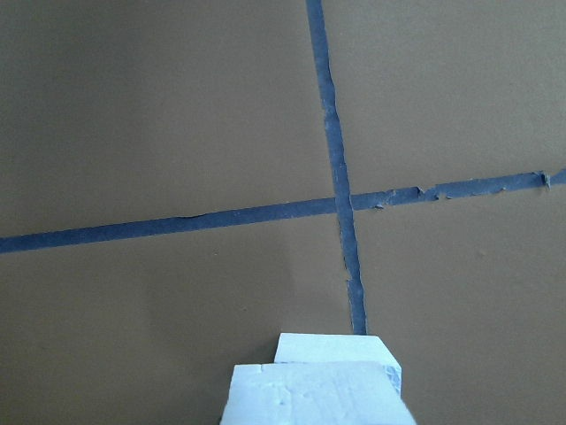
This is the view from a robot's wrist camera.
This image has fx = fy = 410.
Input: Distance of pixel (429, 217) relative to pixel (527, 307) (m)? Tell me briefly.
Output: roughly 0.080 metres
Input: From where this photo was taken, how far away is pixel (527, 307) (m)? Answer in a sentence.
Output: That's 0.250 metres.
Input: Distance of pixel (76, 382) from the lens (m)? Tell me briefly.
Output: Approximately 0.255 metres.
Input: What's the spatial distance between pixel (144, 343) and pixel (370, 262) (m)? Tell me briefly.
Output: 0.149 metres or so.
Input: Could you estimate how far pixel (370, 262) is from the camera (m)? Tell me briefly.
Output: Somewhere near 0.255 metres.
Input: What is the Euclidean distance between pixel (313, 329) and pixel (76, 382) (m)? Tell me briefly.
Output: Somewhere around 0.151 metres.
